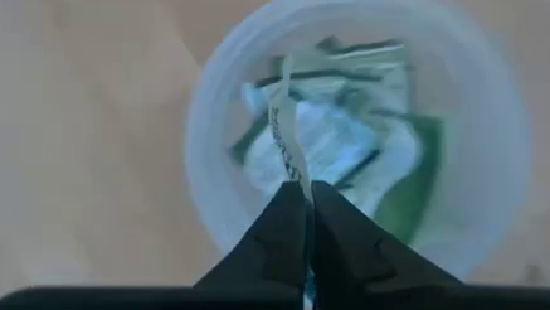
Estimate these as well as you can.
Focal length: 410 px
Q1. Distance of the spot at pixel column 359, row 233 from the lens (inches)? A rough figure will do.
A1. 3in

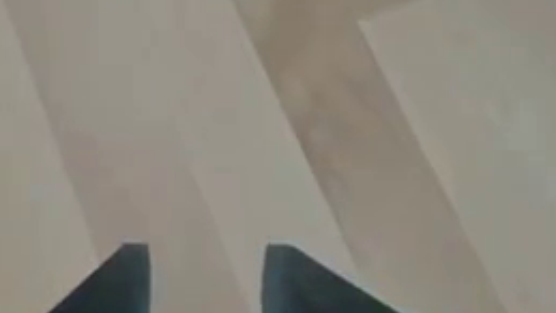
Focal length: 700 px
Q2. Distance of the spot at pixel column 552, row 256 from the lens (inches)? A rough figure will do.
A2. 12in

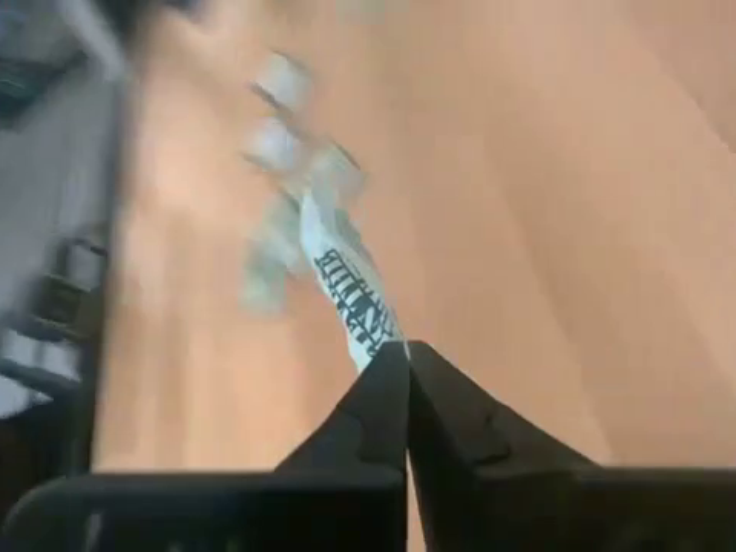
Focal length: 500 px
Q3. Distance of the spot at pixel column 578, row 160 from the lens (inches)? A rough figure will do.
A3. 10in

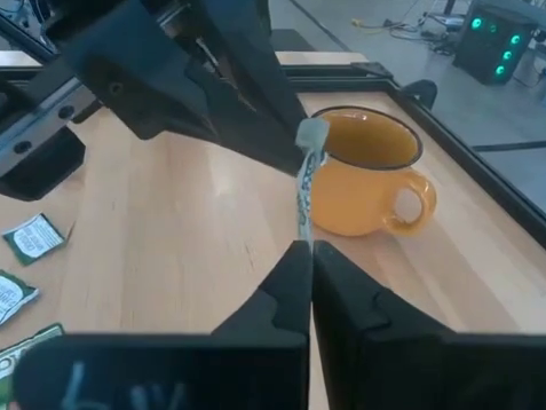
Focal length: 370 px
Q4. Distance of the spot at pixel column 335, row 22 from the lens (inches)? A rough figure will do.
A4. 167in

